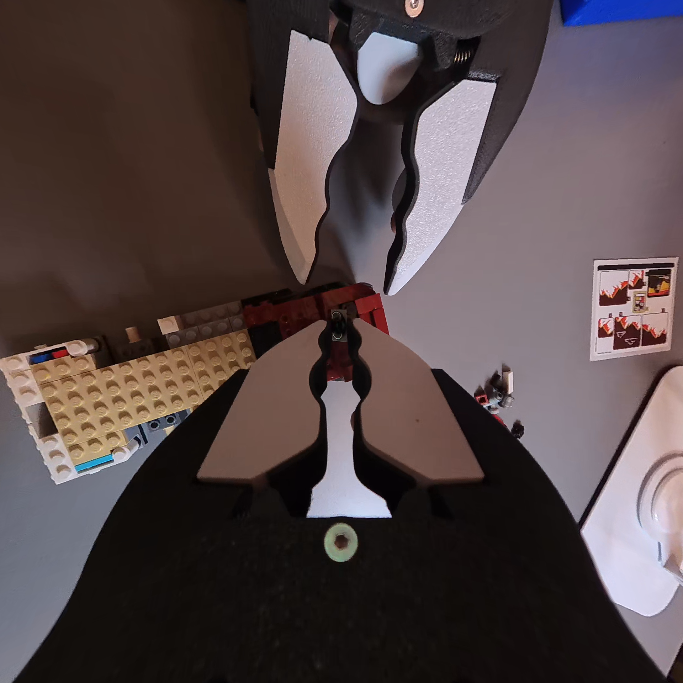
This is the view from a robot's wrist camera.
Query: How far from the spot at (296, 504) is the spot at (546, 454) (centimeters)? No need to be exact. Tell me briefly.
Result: roughly 21 cm
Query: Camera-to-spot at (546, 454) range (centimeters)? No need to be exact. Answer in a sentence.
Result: It's about 24 cm away.
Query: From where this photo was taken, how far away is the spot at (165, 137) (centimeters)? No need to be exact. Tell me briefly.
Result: 15 cm or so.
